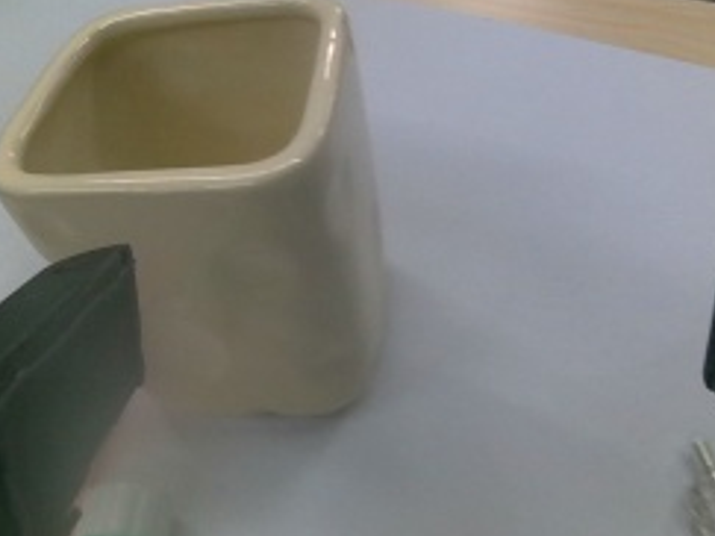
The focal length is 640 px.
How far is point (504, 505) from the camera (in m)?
0.182
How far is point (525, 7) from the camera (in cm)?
41.1
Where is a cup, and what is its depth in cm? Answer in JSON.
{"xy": [183, 142], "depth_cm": 21.2}
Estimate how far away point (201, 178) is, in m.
0.129
